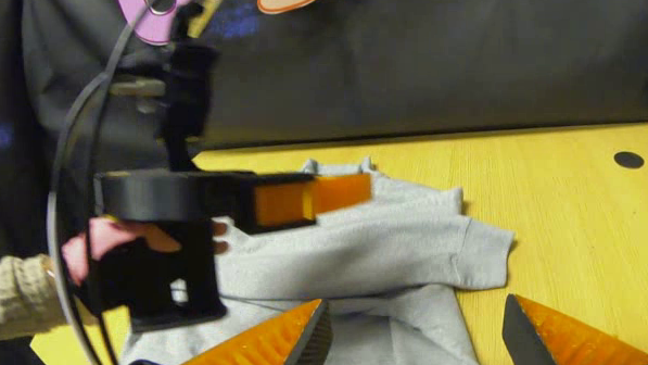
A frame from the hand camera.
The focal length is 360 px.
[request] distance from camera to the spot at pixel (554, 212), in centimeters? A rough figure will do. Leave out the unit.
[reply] 39
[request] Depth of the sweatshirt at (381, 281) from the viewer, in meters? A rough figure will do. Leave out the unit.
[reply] 0.36
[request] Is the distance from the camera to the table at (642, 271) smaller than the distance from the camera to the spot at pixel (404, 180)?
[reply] yes
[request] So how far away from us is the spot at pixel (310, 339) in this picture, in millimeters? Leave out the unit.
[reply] 124
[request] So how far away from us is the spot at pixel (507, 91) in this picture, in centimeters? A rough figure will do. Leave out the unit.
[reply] 54
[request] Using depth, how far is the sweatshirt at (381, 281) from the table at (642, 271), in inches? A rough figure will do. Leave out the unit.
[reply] 12
